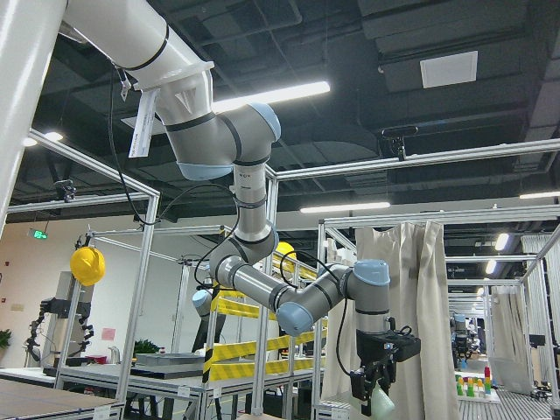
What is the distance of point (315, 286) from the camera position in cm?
95.4

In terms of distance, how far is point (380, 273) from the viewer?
2.941 ft

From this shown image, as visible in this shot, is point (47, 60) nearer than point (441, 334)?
Yes

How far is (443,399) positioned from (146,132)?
1557 mm

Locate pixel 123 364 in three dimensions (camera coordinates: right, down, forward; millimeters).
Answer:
(-668, 662, 1717)

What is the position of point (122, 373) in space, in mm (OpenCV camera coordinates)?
(-666, 694, 1704)

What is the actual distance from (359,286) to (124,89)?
2.151 feet

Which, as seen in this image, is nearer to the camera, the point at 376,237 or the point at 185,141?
the point at 185,141

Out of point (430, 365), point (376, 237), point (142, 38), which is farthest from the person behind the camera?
point (376, 237)

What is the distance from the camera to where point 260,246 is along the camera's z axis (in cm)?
115.1

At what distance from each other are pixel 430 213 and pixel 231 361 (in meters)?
1.545

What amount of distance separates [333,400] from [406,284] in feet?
2.504

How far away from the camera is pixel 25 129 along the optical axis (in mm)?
508

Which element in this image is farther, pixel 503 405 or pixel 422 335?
pixel 503 405

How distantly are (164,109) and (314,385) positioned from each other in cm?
178.5

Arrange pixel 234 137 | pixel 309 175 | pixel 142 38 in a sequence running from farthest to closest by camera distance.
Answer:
1. pixel 309 175
2. pixel 234 137
3. pixel 142 38

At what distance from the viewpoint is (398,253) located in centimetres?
195.5

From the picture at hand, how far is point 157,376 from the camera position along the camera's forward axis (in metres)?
2.630

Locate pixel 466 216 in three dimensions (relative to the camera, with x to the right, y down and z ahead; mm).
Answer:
(881, 38, 1919)

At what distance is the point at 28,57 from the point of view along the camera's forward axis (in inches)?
20.01

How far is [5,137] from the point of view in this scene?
47.3 centimetres

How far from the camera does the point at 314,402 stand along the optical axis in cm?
202.3

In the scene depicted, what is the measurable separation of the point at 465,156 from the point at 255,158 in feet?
2.618
